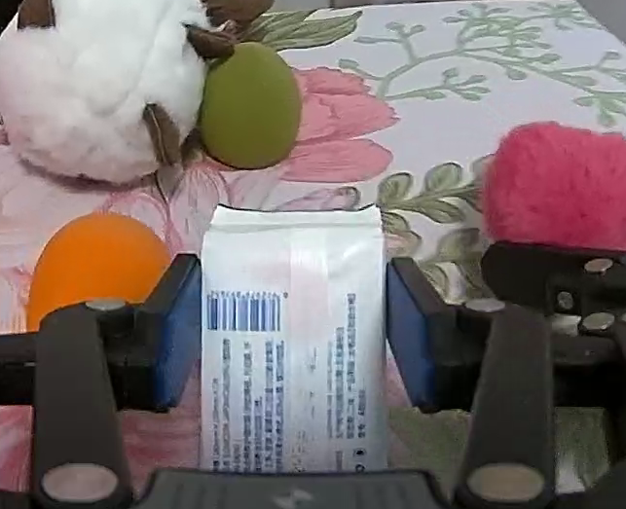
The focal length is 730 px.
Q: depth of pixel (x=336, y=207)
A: 25.9cm or so.
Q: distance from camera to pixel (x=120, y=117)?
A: Around 22.3cm.
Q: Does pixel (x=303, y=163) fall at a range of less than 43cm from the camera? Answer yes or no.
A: Yes
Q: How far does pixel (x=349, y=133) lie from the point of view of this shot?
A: Looks like 28.9cm.
